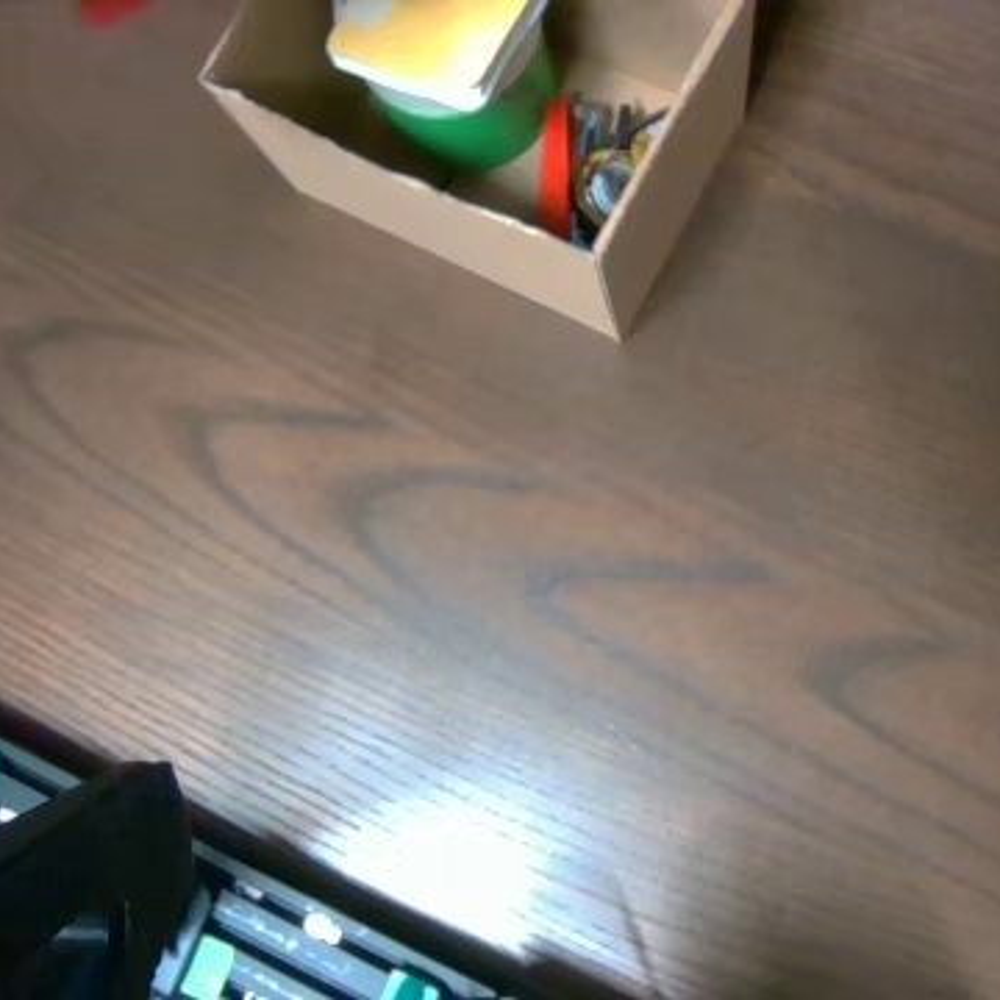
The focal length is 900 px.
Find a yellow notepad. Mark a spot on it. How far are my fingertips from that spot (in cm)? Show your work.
Where the fingertips would meet: at (603, 827), depth ≈ 9.5 cm
Yellow notepad: at (426, 45), depth ≈ 35.7 cm
Ahead = object depth - fingertip depth = 35.7 - 9.5 = 26.2 cm
Right of the fingertips ≈ -7.1 cm
Down from the fingertips ≈ -21.4 cm
Total distance = sqrt(ahead^2 + right^2 + down^2) = sqrt(26.2^2 + (-7.1)^2 + (-21.4)^2) = 34.6 cm
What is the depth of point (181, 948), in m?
0.386
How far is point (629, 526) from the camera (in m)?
0.421
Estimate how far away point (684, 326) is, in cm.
43.4
